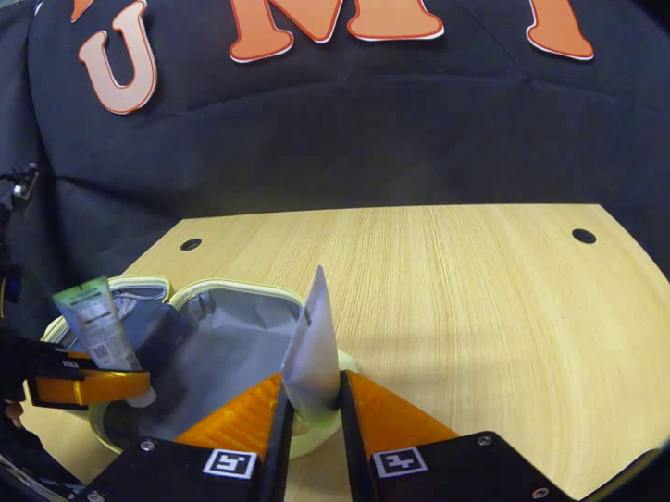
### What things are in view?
A wooden table, an open grey-lined bag, two tubes, grippers with orange fingers, a dark cloth and orange letters are in view.

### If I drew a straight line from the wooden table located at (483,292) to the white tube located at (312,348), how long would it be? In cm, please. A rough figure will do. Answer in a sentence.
The straight-line distance between the wooden table located at (483,292) and the white tube located at (312,348) is 36 cm.

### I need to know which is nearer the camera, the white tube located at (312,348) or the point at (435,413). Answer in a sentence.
Between the white tube located at (312,348) and the point at (435,413), the one more in the foreground is the white tube located at (312,348).

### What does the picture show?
A gripper with orange fingers holds a pale tube near an open bag on a wooden table, while another gripper at the left holds a second tube.

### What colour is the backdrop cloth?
Very dark, black or navy

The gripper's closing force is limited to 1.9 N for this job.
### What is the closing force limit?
The closing force limit is 1.9 N.

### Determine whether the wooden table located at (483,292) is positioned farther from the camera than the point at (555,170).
nope

